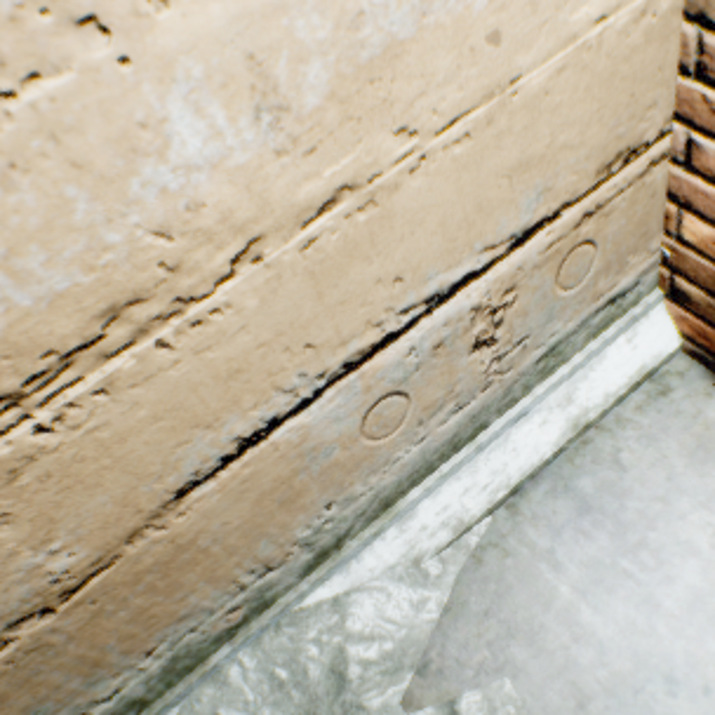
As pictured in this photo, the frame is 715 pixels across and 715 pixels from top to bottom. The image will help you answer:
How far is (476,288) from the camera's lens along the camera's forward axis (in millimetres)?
1388

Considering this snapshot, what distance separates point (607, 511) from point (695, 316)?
20.4 inches

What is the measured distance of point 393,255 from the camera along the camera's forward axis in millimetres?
1219

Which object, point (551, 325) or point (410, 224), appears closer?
point (410, 224)

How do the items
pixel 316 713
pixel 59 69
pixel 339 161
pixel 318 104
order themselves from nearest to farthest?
pixel 59 69
pixel 318 104
pixel 339 161
pixel 316 713

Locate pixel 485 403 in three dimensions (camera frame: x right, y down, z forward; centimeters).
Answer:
(29, 11, 163)

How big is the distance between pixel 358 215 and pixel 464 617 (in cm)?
95

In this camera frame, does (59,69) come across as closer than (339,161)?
Yes

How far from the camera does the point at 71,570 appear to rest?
1.19 meters

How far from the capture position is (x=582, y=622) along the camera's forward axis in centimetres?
153

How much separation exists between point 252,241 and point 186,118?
0.61ft

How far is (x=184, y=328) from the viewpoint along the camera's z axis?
1.06 meters

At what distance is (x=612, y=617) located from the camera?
152 cm

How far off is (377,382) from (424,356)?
0.11 m

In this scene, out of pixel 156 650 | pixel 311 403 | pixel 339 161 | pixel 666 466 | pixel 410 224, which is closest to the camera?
pixel 339 161

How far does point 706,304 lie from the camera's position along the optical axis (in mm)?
1683

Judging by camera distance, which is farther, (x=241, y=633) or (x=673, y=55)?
(x=241, y=633)

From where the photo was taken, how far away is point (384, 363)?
135cm

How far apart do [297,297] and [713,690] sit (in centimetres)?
112

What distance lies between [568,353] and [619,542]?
0.45 m

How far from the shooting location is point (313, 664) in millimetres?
1557

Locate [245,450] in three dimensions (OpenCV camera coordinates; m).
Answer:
(-0.18, 0.16, 1.27)

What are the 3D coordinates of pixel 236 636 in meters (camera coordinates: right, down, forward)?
(-0.25, 0.59, 1.56)
